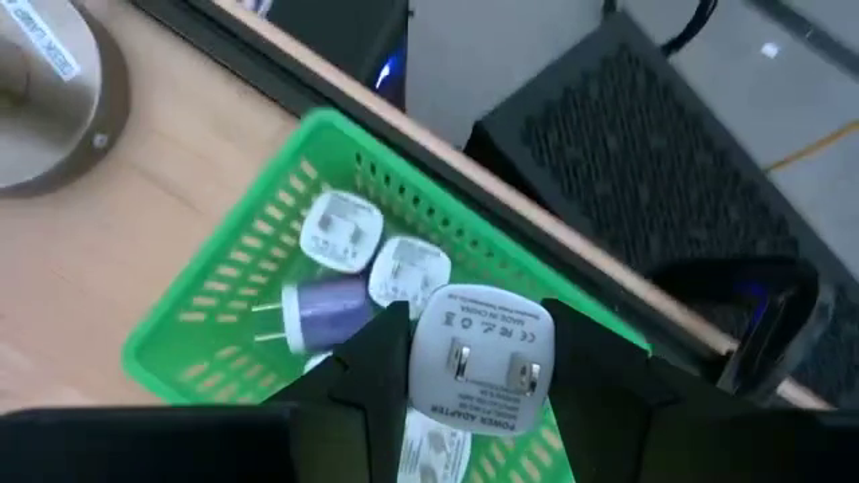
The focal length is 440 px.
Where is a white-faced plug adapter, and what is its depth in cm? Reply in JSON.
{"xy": [481, 362], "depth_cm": 8.2}
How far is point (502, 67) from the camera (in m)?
1.133
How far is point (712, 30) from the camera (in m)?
1.220
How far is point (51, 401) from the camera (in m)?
0.195
